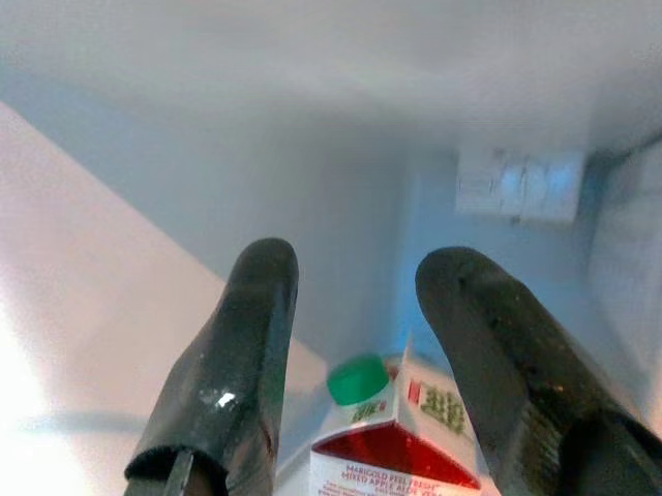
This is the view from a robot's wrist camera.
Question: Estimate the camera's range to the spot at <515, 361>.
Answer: Around 6 centimetres.

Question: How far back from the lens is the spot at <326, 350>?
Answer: The spot at <326, 350> sits about 30 centimetres away.

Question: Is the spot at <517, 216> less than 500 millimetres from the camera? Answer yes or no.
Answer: Yes.

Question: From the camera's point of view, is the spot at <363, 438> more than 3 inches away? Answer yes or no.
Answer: Yes.

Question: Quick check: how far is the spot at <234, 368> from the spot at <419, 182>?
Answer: It's about 33 centimetres.

